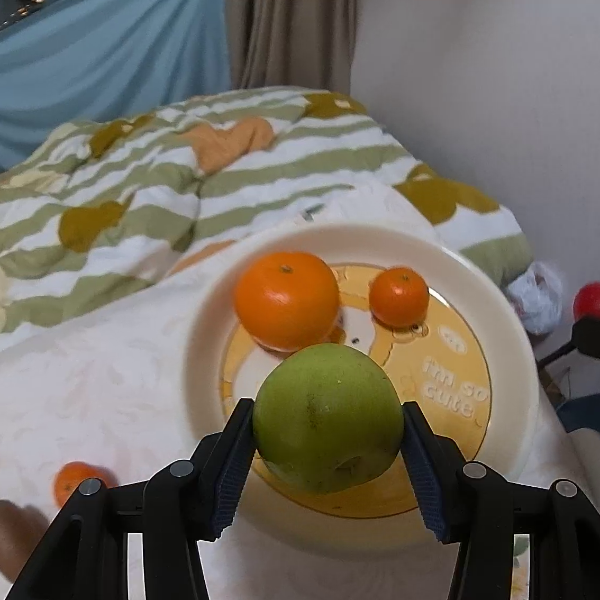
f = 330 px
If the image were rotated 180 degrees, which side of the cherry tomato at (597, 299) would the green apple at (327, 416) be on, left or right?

Right.

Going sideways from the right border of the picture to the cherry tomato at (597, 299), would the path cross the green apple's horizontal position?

No.

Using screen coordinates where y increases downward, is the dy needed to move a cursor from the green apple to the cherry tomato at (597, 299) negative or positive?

Negative.

